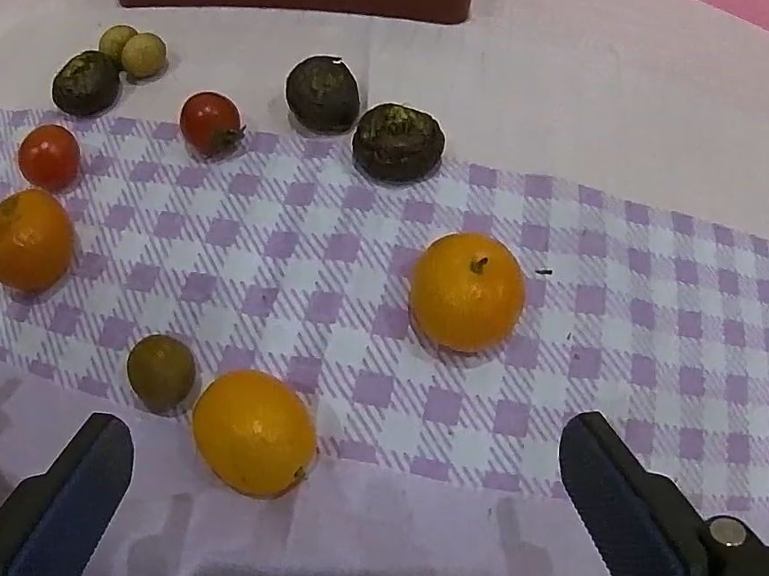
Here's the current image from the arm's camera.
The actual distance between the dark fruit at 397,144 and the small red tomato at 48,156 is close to 0.158 m.
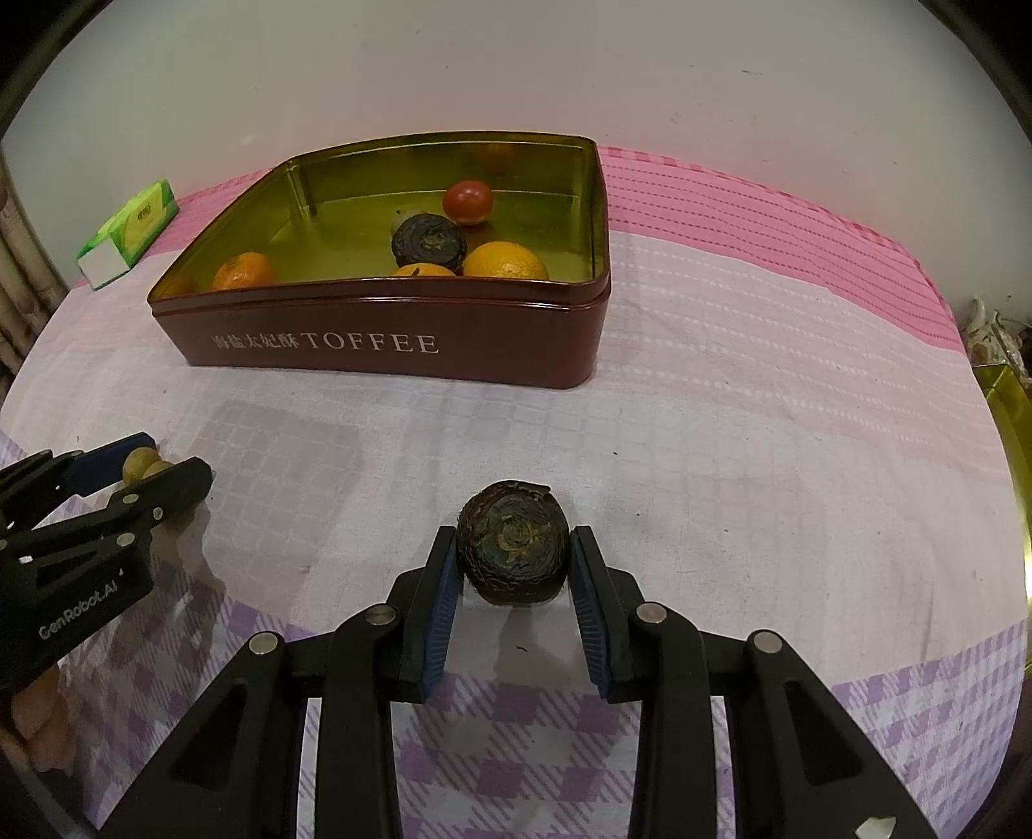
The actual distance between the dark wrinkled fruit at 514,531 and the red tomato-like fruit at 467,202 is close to 0.191 m.
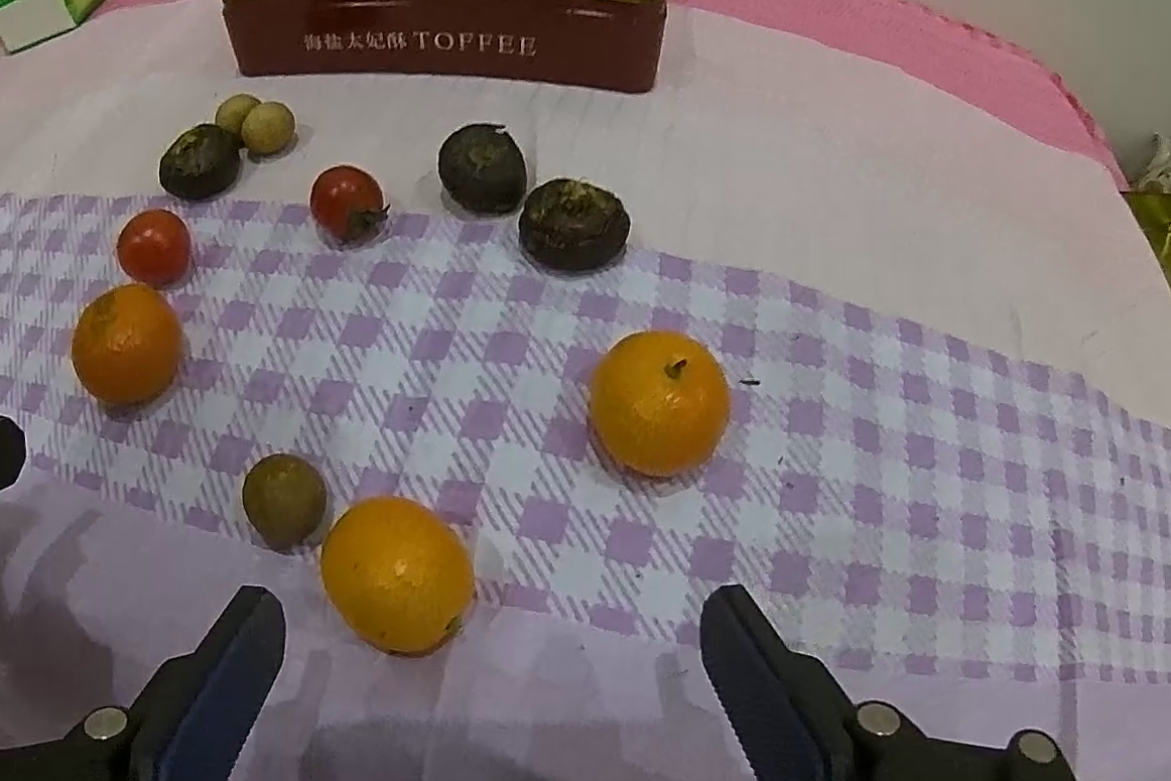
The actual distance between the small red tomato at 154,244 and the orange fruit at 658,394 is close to 0.189 m.
